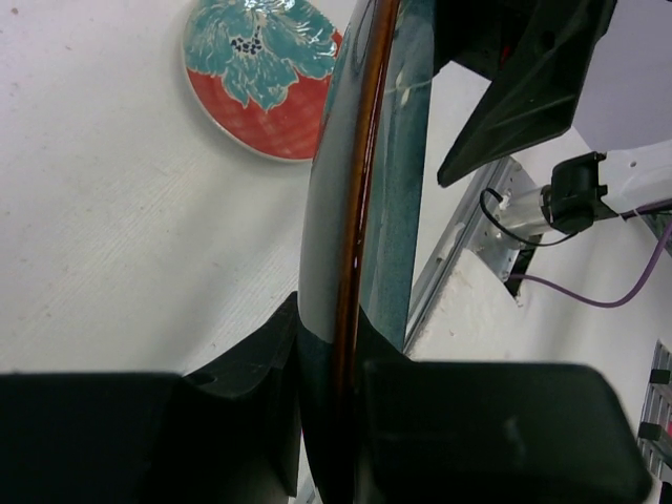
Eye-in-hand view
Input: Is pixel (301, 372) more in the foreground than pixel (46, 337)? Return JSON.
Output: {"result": true}
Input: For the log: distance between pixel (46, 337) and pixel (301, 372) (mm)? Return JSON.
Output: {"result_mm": 326}
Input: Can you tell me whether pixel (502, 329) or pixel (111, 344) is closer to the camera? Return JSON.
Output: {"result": "pixel (111, 344)"}
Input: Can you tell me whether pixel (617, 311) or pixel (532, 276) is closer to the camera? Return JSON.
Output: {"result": "pixel (532, 276)"}
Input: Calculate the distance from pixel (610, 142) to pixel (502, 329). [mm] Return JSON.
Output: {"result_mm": 457}
